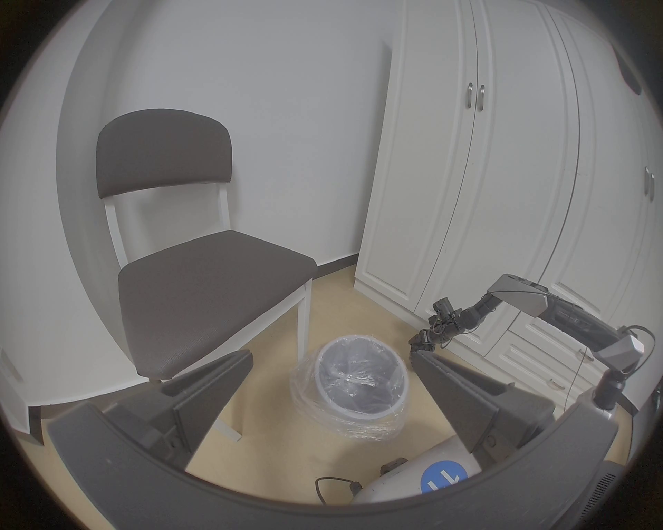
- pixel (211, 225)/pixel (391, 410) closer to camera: pixel (391, 410)
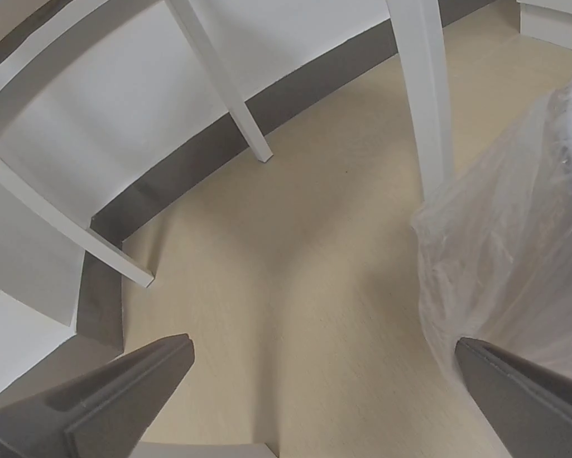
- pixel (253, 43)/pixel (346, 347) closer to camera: pixel (346, 347)
